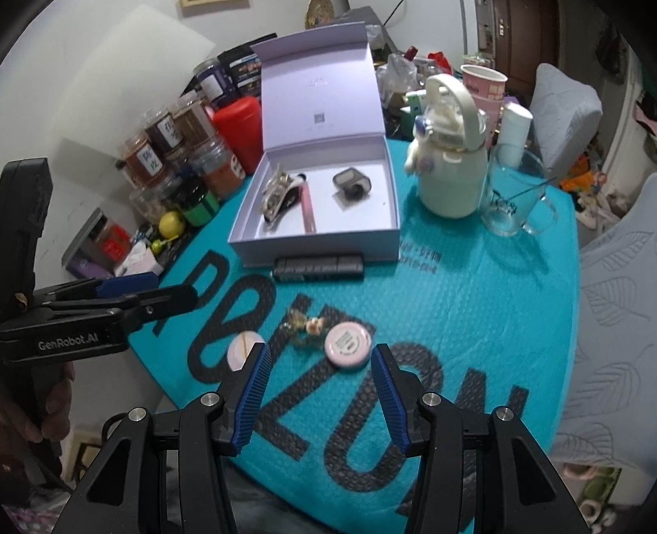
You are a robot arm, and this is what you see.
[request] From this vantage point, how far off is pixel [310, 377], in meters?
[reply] 0.263 meters
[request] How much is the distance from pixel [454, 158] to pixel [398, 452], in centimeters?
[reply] 31.7 centimeters
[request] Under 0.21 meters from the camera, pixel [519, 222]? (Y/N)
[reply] N
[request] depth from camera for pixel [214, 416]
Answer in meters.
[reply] 0.065 meters
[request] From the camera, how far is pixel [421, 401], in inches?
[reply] 2.8 inches
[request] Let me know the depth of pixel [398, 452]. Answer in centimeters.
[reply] 19.9 centimeters
